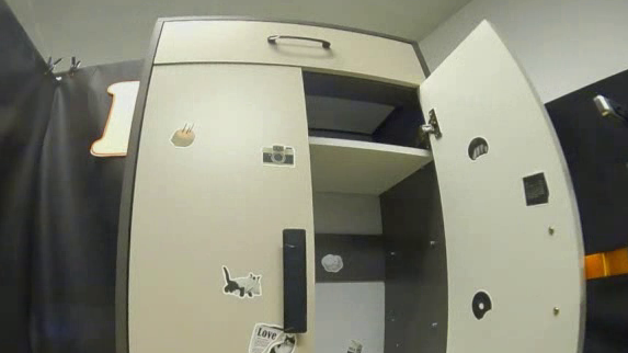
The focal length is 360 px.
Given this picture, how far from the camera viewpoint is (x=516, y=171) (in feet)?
1.366

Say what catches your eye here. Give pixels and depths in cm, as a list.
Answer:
- shoe cabinet [246, 260]: 44.9 cm

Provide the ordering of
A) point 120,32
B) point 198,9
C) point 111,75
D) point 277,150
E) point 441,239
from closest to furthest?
point 277,150 → point 441,239 → point 111,75 → point 120,32 → point 198,9

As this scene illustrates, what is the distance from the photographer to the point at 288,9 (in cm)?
218.1

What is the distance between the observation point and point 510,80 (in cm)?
42.7

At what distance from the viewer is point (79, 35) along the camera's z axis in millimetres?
1694

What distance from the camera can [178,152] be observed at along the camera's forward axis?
48.9 centimetres

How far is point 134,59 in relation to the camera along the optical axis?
1.087m

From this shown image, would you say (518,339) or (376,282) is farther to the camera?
(376,282)

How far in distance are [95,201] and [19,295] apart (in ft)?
1.265

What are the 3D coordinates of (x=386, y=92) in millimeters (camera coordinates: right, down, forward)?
(153, -203, 706)

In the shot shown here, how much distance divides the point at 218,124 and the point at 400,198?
1.446 feet

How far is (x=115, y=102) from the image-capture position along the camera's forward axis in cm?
99.0

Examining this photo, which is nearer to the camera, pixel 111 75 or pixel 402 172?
pixel 402 172

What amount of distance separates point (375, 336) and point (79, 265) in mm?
825

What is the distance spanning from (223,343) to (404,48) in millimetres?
741

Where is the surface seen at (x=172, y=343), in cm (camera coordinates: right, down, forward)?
(-18.2, 24.3, 37.8)

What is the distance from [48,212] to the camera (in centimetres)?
80.5
